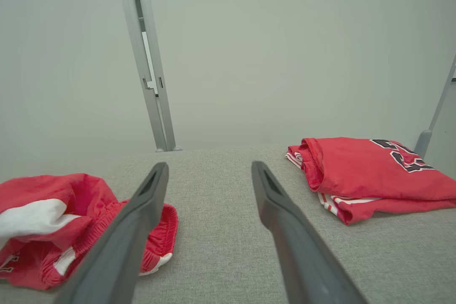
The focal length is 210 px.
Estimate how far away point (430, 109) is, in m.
0.69
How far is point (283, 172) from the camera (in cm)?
35.2
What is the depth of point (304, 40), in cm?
62.0
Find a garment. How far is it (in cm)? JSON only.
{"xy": [23, 229], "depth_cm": 18.3}
